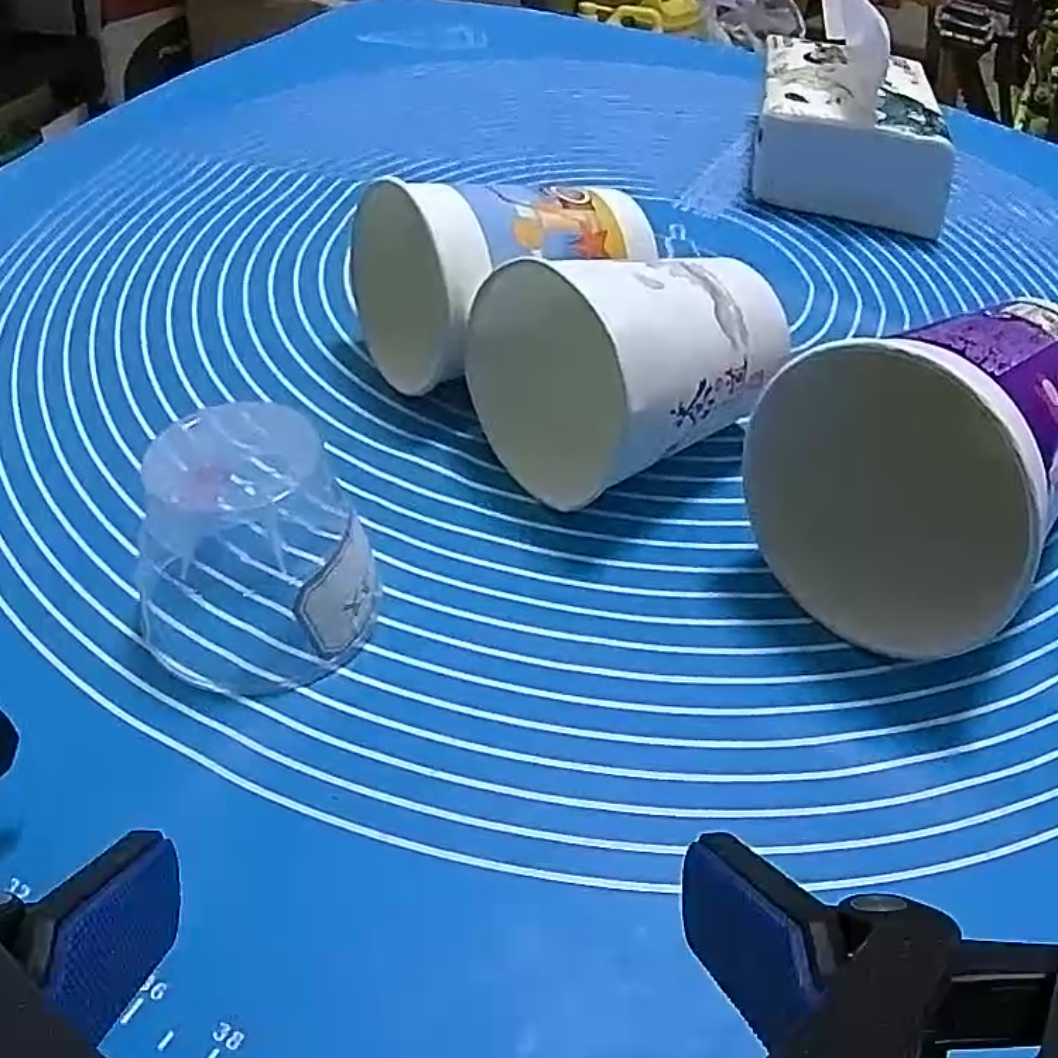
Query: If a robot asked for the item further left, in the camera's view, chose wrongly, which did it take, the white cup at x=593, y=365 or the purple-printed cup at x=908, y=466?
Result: the purple-printed cup
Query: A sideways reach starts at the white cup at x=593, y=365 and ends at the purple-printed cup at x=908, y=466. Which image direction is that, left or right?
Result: right
